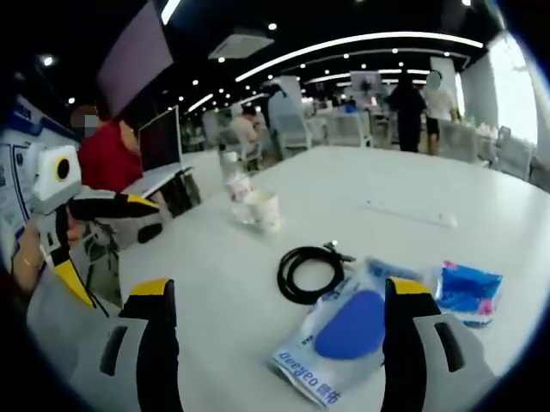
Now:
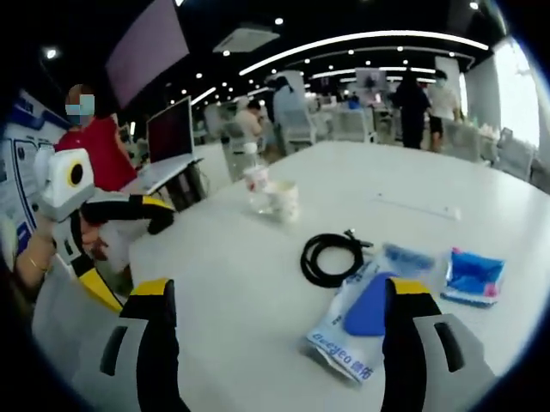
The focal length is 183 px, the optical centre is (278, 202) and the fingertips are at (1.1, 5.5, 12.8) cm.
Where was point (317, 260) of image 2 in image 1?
[293, 274]
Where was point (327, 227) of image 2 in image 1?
[310, 238]
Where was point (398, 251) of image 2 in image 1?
[381, 266]
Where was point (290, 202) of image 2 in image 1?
[270, 212]
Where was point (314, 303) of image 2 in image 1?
[286, 320]
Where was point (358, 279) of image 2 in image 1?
[336, 296]
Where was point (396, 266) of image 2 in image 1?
[379, 283]
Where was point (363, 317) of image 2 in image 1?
[337, 337]
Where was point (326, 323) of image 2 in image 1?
[296, 342]
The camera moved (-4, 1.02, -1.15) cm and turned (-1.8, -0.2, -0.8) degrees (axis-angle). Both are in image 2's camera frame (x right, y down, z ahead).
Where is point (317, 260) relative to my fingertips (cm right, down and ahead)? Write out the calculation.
Match in image 1: (293, 274)
Lens distortion: small
With the camera's turn undone = (293, 274) rotated by (1.8, 0.2, 0.8) degrees = (293, 268)
Parallax in x = 293 - 317 = -24 px
Pixels from centre = 293 - 278 = 15 px
Depth = (focal length * move right - pixels from centre * move ahead) / parallax = (183 * (-4) - 15 * (-1.15)) / (-24) = (-732 - (-17.25)) / (-24) = -714.75 / (-24) = 29.8 cm
Right of the camera ~ 6.6 cm
Down from the camera ~ 9.9 cm
From the fingertips = (right, down, depth) - fingertips = (6.6, 9.9, 29.8) - (1.1, 5.5, 12.8) = (5.5, 4.4, 17.0) cm
Between the fingers? no
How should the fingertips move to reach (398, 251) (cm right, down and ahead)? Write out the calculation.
Match in image 1: (381, 266)
Lens distortion: too large to triangulate
Depth ~ 23.7 cm
Right of the camera ~ 19.0 cm
Down from the camera ~ 7.7 cm
From the fingertips = (right, down, depth) - fingertips = (19.0, 7.7, 23.7) - (1.1, 5.5, 12.8) = (17.9, 2.2, 10.9) cm
Between the fingers? no
